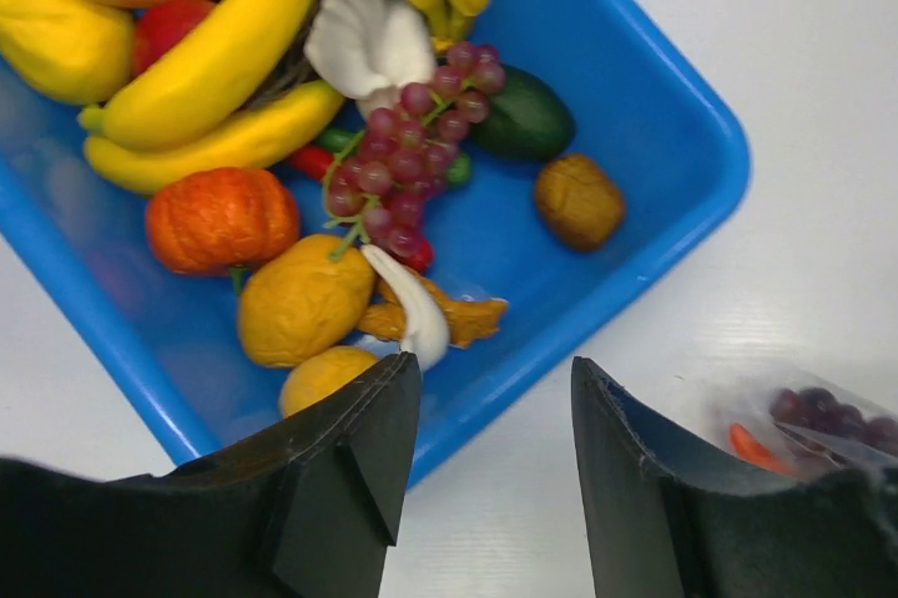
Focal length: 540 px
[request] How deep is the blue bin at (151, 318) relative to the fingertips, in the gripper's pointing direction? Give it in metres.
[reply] 0.073 m.
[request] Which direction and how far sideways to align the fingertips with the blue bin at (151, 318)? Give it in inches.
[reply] 6.6 in to the left.
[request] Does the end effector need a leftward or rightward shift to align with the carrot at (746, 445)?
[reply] Right.
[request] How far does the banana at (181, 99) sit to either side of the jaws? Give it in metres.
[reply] 0.165 m to the left.
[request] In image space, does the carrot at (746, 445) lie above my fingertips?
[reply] No.
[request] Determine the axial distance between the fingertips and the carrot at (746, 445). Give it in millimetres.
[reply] 77 mm.
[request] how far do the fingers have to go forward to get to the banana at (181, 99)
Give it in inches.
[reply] 6.7 in.
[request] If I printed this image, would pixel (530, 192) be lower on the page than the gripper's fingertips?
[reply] No.
